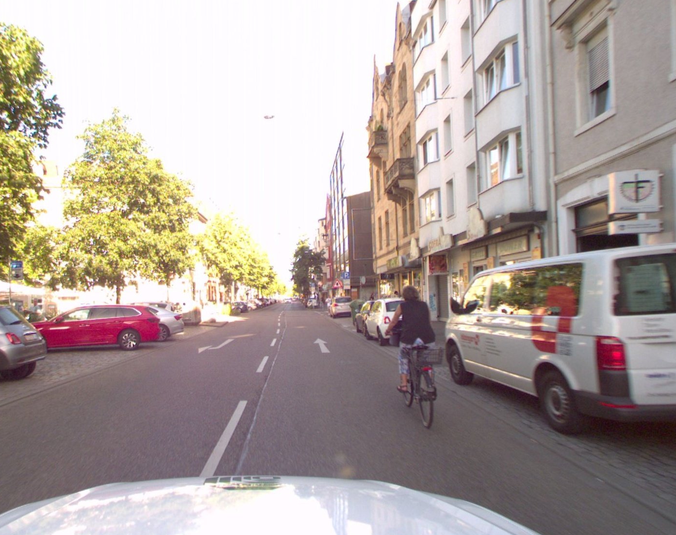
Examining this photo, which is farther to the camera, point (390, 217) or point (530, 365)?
point (390, 217)

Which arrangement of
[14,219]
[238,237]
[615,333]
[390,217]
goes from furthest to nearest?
[238,237] > [390,217] > [14,219] > [615,333]

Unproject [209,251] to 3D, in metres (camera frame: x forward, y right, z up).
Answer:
(47.38, -13.59, 1.61)

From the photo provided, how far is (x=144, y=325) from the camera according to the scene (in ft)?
46.2

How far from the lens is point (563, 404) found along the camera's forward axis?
17.4 feet

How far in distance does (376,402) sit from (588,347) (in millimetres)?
2887

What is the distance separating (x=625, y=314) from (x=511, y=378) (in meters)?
1.95

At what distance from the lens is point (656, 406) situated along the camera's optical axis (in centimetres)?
492

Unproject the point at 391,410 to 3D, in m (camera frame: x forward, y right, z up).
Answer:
(6.58, 0.66, -1.92)

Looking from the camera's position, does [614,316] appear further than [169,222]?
No

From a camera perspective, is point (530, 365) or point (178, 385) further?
point (178, 385)

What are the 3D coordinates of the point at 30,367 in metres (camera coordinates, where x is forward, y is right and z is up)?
(8.42, -6.26, -1.99)

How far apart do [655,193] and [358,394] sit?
7260 mm

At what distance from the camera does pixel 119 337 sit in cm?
1391

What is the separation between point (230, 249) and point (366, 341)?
3266 centimetres

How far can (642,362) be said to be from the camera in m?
5.05

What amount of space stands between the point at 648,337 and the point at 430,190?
1999 centimetres

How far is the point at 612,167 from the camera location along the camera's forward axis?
12.2 meters

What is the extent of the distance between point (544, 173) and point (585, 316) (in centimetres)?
1058

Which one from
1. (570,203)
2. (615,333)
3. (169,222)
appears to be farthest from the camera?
(169,222)

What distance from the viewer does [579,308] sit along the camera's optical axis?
211 inches

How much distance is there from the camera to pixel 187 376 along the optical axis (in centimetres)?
902

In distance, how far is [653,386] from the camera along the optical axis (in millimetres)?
5023
